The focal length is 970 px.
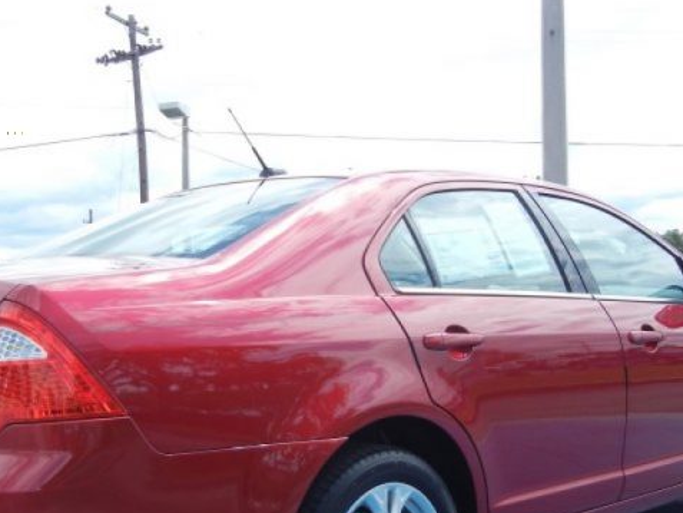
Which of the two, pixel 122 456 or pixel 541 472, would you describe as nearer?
pixel 122 456

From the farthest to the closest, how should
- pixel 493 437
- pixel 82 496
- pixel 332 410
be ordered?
pixel 493 437, pixel 332 410, pixel 82 496

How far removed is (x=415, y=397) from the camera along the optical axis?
2.85 meters

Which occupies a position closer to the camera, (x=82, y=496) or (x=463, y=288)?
(x=82, y=496)

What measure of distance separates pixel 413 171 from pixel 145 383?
1.47 meters

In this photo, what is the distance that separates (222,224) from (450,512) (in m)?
1.15

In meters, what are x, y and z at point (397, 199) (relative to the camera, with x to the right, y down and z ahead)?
(0.19, -0.19, 3.26)

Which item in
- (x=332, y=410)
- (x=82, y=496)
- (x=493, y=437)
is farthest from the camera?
(x=493, y=437)

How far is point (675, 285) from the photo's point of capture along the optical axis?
14.4 feet

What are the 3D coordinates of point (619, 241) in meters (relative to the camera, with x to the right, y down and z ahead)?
(1.19, -0.06, 4.23)

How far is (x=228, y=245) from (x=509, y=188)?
1.39m

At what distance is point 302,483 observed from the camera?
256 centimetres

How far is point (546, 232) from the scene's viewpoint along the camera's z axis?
12.5ft

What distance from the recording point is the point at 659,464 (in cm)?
391

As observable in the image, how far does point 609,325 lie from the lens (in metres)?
3.73

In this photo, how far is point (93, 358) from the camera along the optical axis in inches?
90.4

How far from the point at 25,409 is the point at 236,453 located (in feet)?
1.76

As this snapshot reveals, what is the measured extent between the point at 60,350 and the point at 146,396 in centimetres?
23

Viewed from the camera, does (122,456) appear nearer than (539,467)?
Yes

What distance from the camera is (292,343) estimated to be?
261 cm

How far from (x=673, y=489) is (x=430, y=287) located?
164 cm

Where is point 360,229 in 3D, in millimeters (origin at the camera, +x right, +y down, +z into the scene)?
(58, -83, 3069)

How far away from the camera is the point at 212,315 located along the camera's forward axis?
251 centimetres
